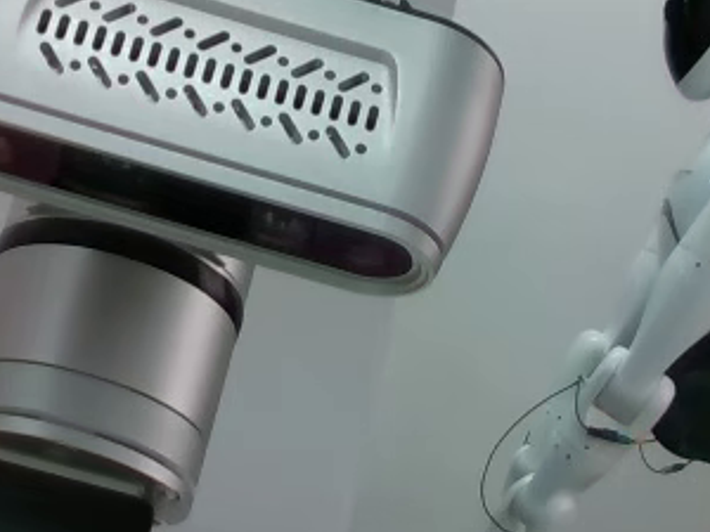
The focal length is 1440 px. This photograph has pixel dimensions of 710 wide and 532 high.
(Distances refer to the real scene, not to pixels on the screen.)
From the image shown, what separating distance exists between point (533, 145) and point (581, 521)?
2.144 ft

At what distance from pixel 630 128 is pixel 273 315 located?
71.06 inches

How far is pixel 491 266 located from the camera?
254.0 cm

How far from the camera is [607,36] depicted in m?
2.501

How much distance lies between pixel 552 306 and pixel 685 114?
38.4 cm

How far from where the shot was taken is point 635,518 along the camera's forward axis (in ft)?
7.399

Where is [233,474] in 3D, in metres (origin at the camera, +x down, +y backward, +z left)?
(0.116, -0.795, 0.068)

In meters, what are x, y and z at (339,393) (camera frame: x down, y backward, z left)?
(0.071, -0.794, 0.008)

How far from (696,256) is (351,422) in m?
1.118

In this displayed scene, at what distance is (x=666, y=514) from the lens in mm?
2244

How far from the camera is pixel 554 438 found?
1.883m

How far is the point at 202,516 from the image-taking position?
792mm

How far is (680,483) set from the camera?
2.241 meters

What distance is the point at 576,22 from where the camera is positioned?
250.3 cm

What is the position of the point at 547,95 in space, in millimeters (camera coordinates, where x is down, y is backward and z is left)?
(-287, -2511, -325)

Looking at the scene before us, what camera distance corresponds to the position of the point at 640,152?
2.508 m
